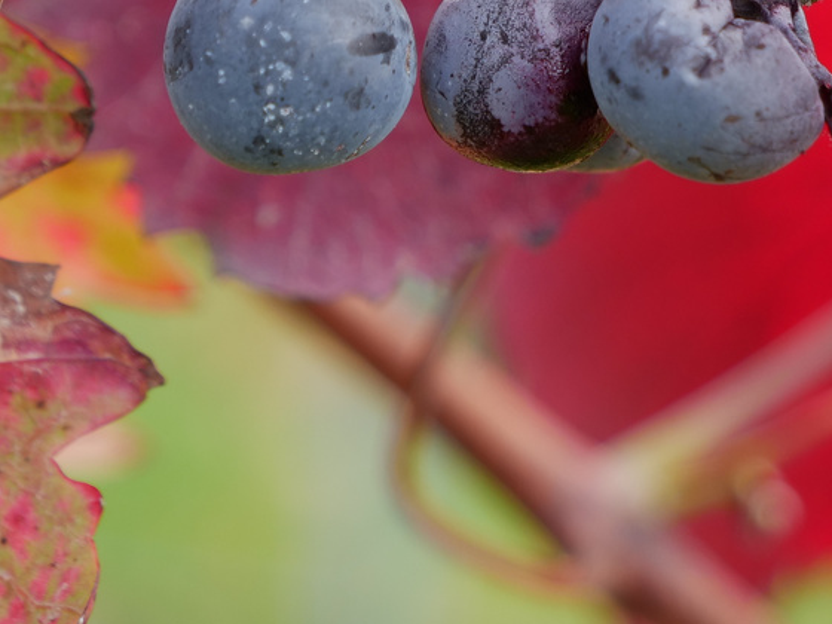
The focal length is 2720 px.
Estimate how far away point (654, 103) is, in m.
0.138
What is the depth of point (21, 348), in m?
0.160
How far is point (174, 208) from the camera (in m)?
0.211
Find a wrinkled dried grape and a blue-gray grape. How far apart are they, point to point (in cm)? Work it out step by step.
Wrinkled dried grape: pixel (699, 79), depth ≈ 13.7 cm
Blue-gray grape: pixel (287, 57), depth ≈ 14.2 cm
Gap across the image ≈ 2.1 cm
Depth gap = 14.2 - 13.7 = 0.5 cm
Total distance = √(gap across the image² + depth gap²) = √(2.1² + 0.5²) = 2.2 cm
